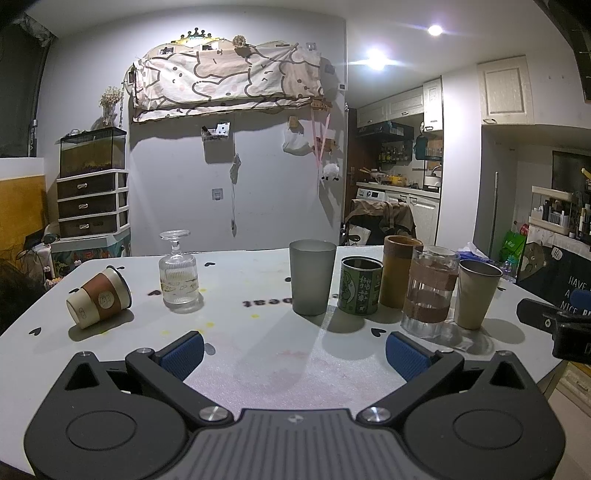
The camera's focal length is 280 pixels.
Operator: Suppose the frame were flipped horizontally; would the brown-sleeved cream paper cup located at <105, 294> then be leftward of the frosted grey tumbler?
A) no
B) yes
Robot: A
Operator: Which side of the brown-sleeved cream paper cup located at <105, 294> is the tall brown cylindrical cup located at <399, 247> not on, left or right?
A) right
B) left
Robot: B
Operator: Which way, right or left in the image, would the tall brown cylindrical cup located at <399, 247> be shoved if the frosted grey tumbler were pushed straight into it?
A) right
B) left
Robot: A
